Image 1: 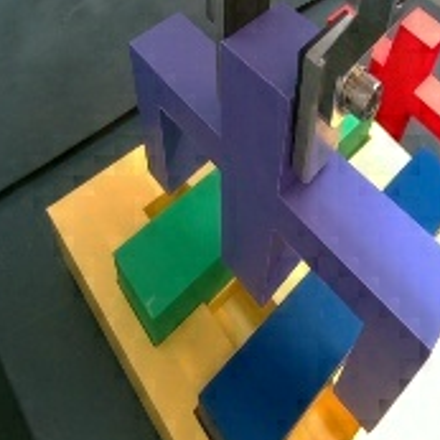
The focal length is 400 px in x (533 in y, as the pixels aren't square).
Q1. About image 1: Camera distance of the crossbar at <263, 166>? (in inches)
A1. 5.6 in.

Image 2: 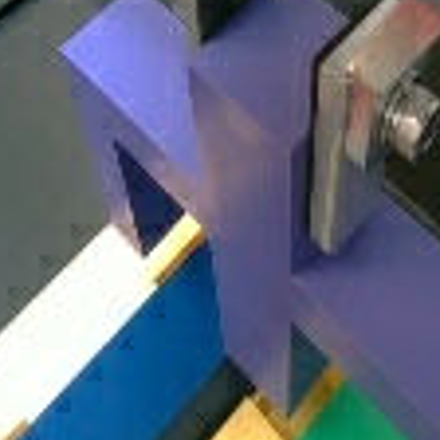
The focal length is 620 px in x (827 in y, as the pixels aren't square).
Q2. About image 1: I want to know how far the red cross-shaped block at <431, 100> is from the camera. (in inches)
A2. 12.2 in.

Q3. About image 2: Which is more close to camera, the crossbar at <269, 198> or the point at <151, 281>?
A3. The crossbar at <269, 198>.

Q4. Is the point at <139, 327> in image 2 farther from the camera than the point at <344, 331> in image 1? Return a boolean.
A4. True

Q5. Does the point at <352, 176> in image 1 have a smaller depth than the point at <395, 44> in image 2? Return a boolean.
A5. False

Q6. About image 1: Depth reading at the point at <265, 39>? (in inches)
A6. 5.2 in.

